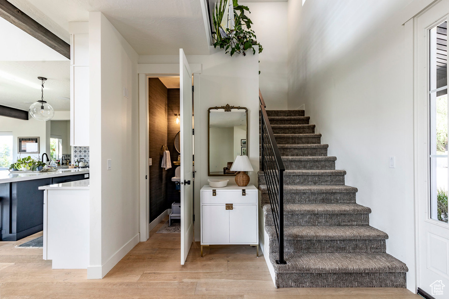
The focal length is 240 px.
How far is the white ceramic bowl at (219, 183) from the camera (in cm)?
284.6
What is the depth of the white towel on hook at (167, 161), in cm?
442.2
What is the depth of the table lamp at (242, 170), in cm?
283.6
